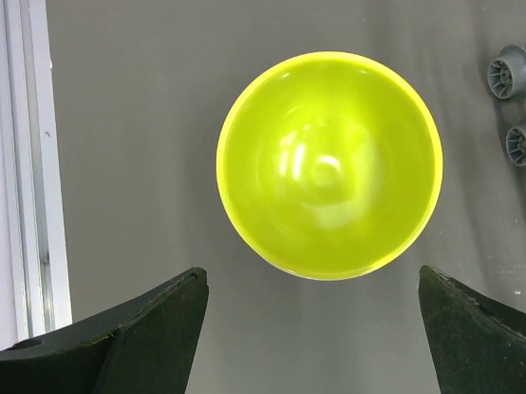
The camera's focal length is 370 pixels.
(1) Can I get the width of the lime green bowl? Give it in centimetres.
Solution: Around 11.0 centimeters across.
